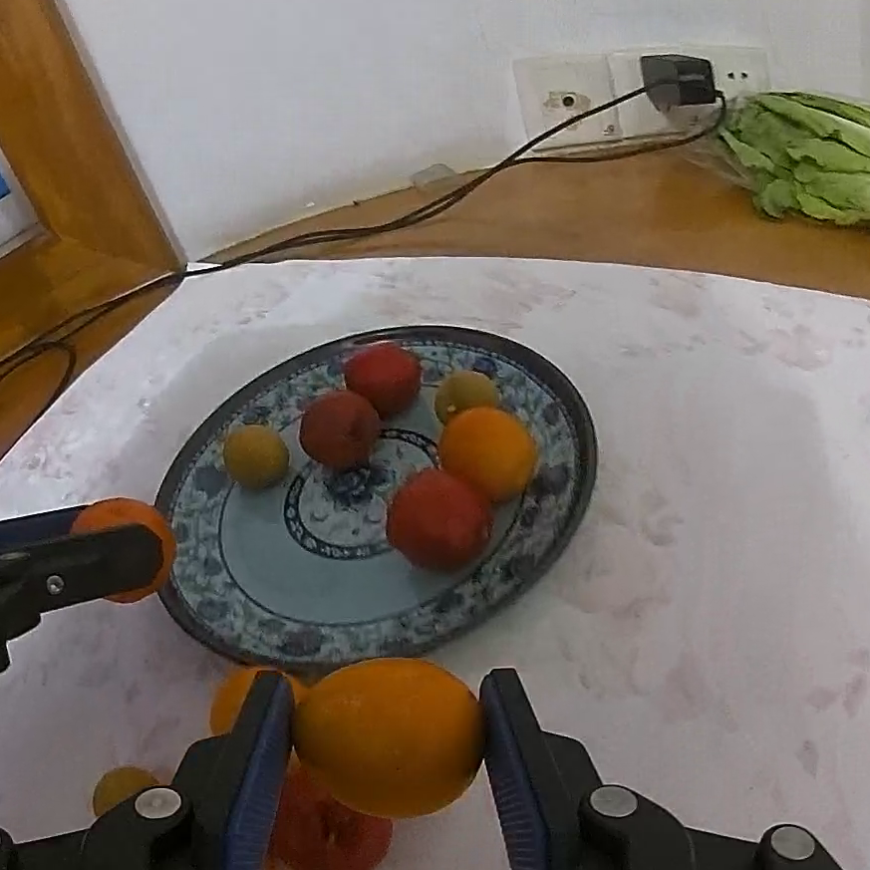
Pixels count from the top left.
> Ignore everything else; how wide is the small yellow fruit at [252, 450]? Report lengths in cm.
2.7 cm
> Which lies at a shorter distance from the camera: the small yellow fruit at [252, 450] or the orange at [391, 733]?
The orange
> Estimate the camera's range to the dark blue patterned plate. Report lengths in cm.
22.2 cm
